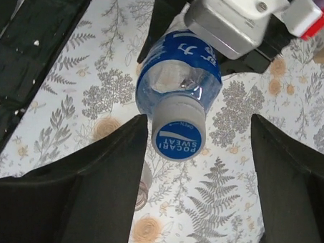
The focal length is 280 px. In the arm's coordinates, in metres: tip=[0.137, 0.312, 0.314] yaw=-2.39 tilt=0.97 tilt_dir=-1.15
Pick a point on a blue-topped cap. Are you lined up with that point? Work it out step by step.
Blue-topped cap: pixel (177, 133)
Where the gripper would land, going straight down: (198, 120)
Error right in the picture ~ -0.010 m
Error up in the picture ~ -0.007 m
Picture right, in the arm's axes = (cos(yaw), sin(yaw)) = (cos(-2.39), sin(-2.39)) = (-0.731, -0.683)
Picture up, in the arm's axes = (-sin(yaw), cos(yaw)) = (0.683, -0.731)
Move = error right * picture right + error up * picture up = -0.010 * (-0.731, -0.683) + (-0.007) * (0.683, -0.731) = (0.003, 0.012) m
New position = tip + move = (0.137, 0.312) + (0.003, 0.012) = (0.140, 0.324) m
Distance to move = sqrt(0.003**2 + 0.012**2) = 0.012 m
Lined up (within 0.02 m)? 0.012 < 0.02, so yes
